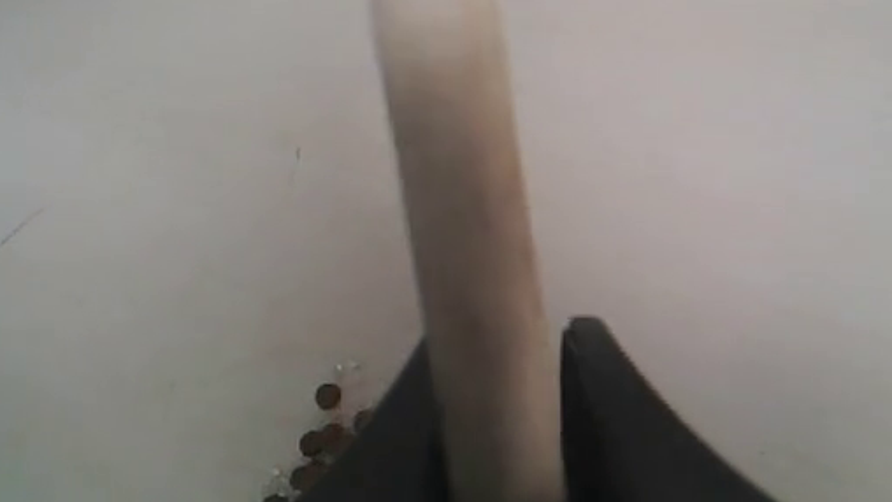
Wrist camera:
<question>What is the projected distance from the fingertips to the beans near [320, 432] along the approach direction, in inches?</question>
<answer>~4.5 in</answer>
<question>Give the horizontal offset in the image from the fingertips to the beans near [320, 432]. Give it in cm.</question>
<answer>5.4 cm to the left</answer>
